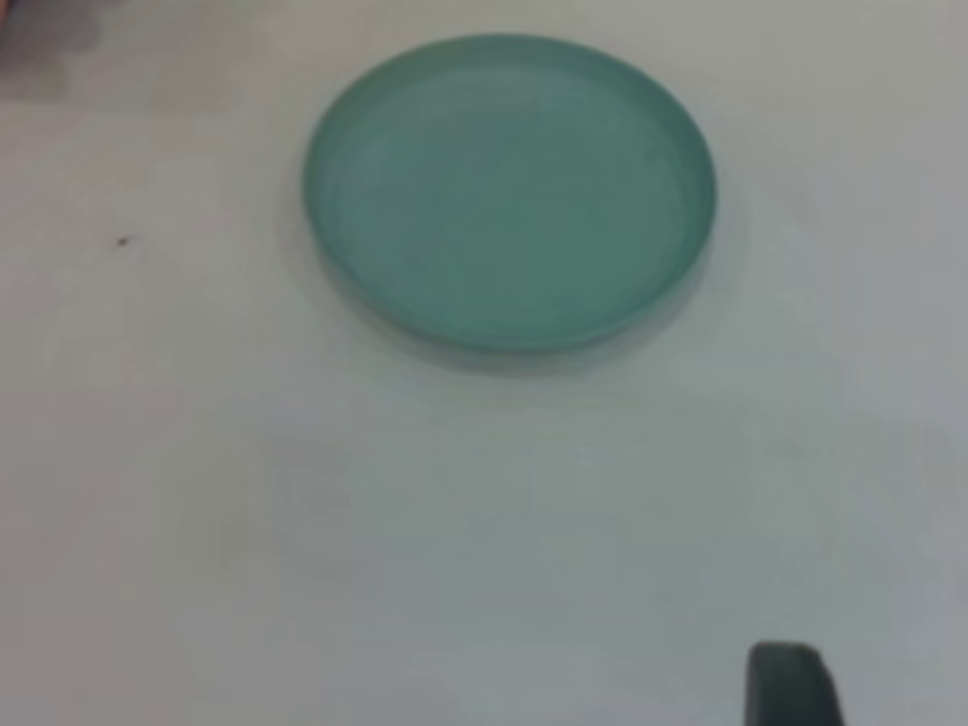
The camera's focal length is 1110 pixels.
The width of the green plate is 20.5 cm.
